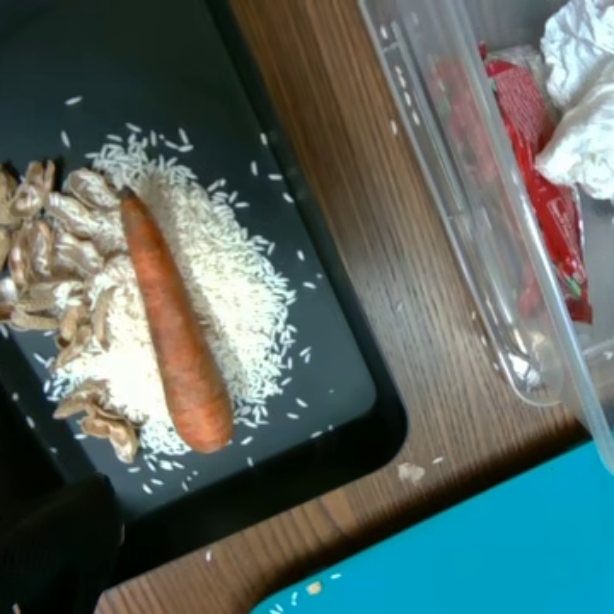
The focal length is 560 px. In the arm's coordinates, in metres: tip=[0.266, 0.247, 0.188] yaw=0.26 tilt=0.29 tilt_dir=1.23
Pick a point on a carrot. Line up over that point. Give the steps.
Carrot: pixel (200, 406)
Where the gripper would land: (322, 293)
Gap right in the picture ≈ -0.058 m
Gap up in the picture ≈ -0.047 m
Picture right, in the arm's axes = (cos(yaw), sin(yaw)) = (cos(0.26), sin(0.26)) = (0.966, 0.257)
Picture up, in the arm's axes = (-sin(yaw), cos(yaw)) = (-0.257, 0.966)
Move = gap right × picture right + gap up × picture up = -0.058 × (0.966, 0.257) + (-0.047) × (-0.257, 0.966) = (-0.044, -0.060) m
New position = tip + move = (0.266, 0.247) + (-0.044, -0.060) = (0.222, 0.187) m
Length of the move = √((-0.044)² + (-0.060)²) = 0.074 m
Lined up before moving (within 0.02 m)? 0.074 ≥ 0.02, so no
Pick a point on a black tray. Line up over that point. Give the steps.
Black tray: pixel (157, 67)
Where the gripper would land: (322, 293)
Gap right in the picture ≈ -0.071 m
Gap up in the picture ≈ 0.105 m
Picture right, in the arm's axes = (cos(yaw), sin(yaw)) = (cos(0.26), sin(0.26)) = (0.966, 0.257)
Picture up, in the arm's axes = (-sin(yaw), cos(yaw)) = (-0.257, 0.966)
Move = gap right × picture right + gap up × picture up = -0.071 × (0.966, 0.257) + 0.105 × (-0.257, 0.966) = (-0.096, 0.083) m
New position = tip + move = (0.266, 0.247) + (-0.096, 0.083) = (0.170, 0.330) m
Length of the move = √((-0.096)² + 0.083²) = 0.127 m
Lined up before moving (within 0.02 m)? 0.127 ≥ 0.02, so no
